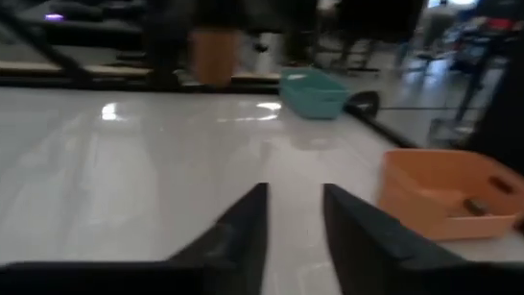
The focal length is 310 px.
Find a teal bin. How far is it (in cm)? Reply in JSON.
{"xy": [312, 93], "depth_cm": 57.0}
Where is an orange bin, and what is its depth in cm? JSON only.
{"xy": [457, 197], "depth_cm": 40.5}
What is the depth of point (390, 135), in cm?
55.1
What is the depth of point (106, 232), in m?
0.275
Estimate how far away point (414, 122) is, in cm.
307.8
